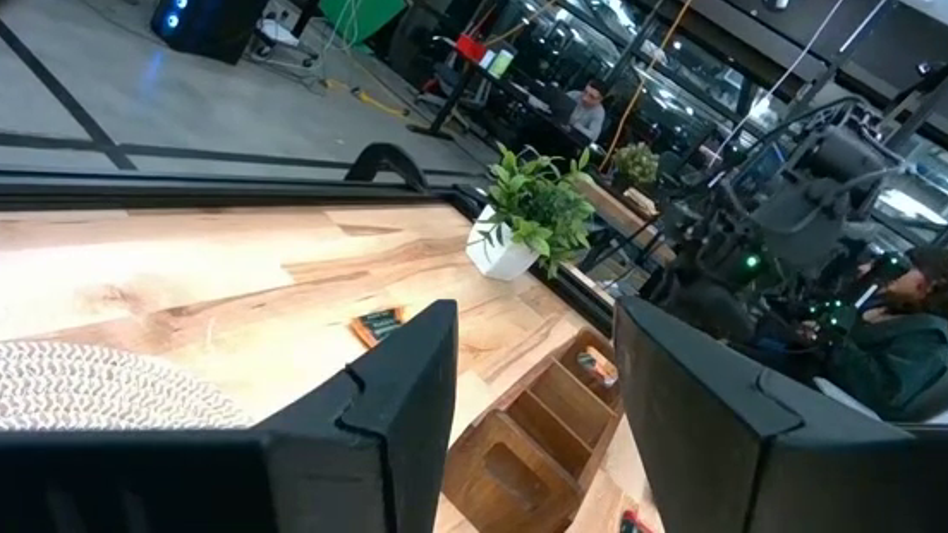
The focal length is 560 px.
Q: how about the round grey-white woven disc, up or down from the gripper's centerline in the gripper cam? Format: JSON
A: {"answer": "down"}
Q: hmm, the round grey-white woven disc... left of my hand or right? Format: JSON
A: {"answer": "left"}
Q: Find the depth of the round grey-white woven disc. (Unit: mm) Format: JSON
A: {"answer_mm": 230}
